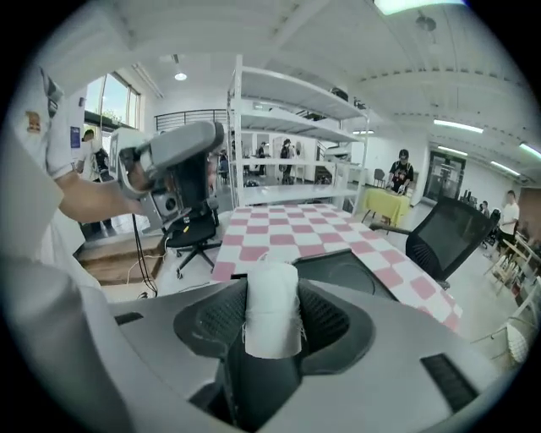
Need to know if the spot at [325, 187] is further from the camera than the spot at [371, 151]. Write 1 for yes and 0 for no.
0
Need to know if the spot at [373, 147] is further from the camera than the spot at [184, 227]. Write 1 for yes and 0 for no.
1
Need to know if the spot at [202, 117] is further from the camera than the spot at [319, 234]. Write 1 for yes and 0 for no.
1
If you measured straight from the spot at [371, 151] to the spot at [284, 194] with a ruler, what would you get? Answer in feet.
17.8
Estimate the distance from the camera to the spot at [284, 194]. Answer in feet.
4.5
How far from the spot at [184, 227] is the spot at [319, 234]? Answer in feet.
3.7
